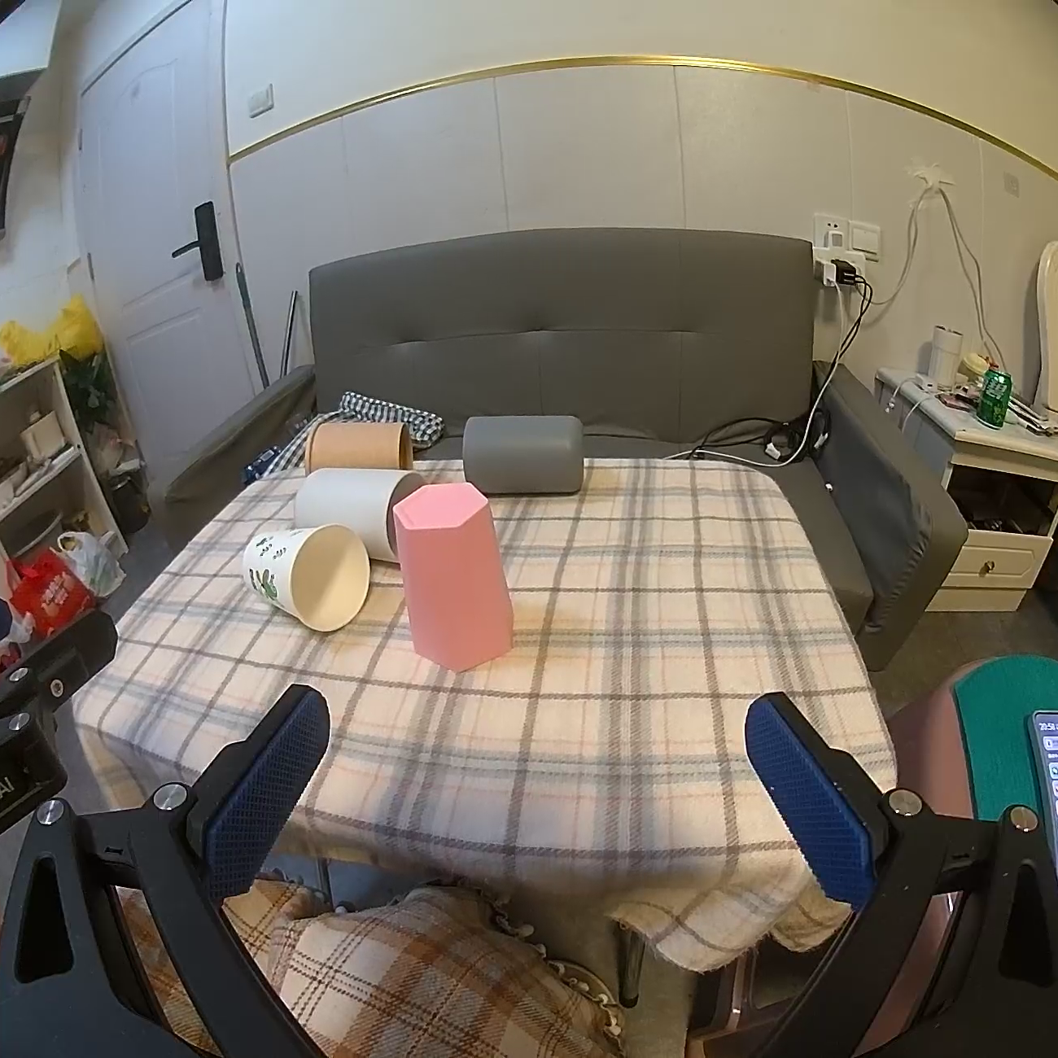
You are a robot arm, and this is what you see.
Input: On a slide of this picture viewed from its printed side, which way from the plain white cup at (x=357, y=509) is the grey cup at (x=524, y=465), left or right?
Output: Right
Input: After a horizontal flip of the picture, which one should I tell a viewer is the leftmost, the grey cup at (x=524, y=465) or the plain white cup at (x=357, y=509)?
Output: The grey cup
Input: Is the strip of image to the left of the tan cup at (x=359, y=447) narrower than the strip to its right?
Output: Yes
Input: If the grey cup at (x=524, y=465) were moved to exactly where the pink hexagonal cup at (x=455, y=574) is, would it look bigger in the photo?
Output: Yes
